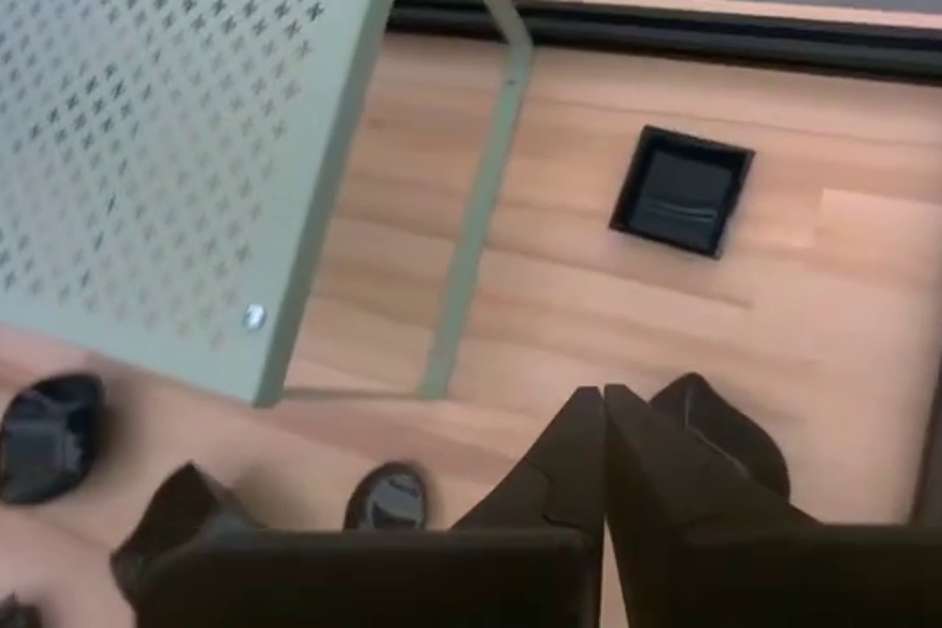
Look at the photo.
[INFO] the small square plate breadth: 5.9 centimetres.
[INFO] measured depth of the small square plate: 31.9 centimetres.
